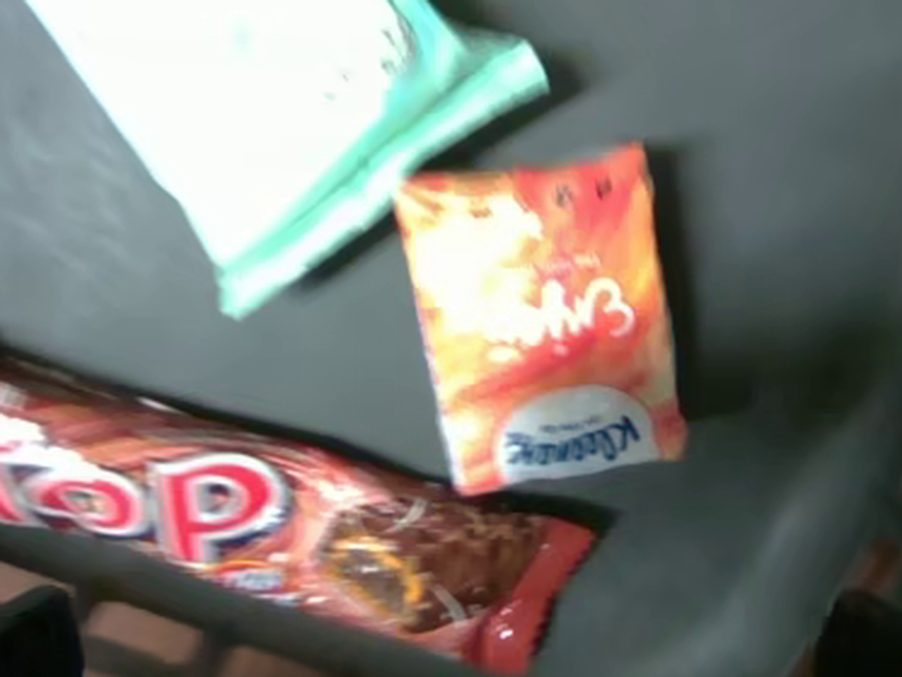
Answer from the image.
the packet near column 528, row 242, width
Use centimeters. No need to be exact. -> Probably around 5 centimeters.
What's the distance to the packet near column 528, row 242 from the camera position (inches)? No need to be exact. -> Somewhere near 7 inches.
